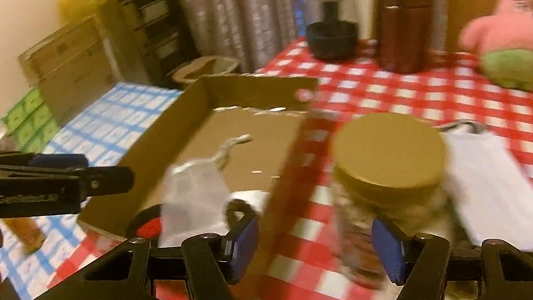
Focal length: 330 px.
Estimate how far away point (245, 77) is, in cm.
52.8
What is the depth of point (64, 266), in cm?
30.5
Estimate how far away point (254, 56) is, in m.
2.05
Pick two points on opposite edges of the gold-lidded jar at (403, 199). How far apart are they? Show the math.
Real size ≈ 9.0 cm
Opposite edges: (333, 199), (446, 199)
Size in pixels = 446 - 333 = 113 px
